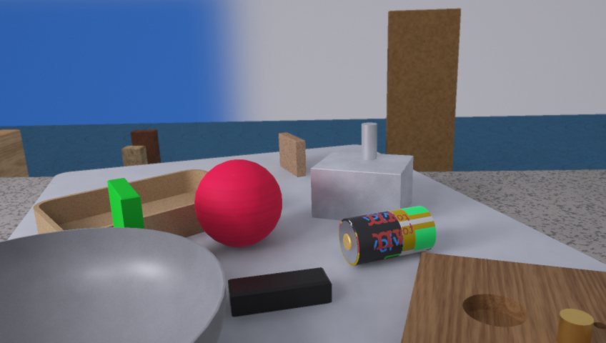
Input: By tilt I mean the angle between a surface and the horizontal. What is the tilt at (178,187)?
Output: 90°
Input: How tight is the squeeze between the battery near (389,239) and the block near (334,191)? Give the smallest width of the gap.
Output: 3 centimeters
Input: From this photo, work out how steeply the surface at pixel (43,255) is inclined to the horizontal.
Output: 79°
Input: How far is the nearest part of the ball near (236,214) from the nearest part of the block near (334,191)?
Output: 4 centimeters
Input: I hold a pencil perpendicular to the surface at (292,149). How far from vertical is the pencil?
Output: 90°
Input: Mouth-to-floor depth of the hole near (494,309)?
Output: 1 centimeter
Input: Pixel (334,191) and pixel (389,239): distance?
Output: 10 centimeters
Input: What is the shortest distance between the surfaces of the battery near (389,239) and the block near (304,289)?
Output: 3 centimeters
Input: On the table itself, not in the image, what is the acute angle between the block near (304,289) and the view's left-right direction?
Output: 12°
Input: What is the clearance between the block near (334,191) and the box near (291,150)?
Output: 8 centimeters
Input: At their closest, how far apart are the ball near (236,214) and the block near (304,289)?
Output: 5 centimeters
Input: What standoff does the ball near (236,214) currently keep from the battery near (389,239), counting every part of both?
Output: 5 centimeters
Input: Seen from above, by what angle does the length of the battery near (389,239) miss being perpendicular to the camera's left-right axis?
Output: 70°
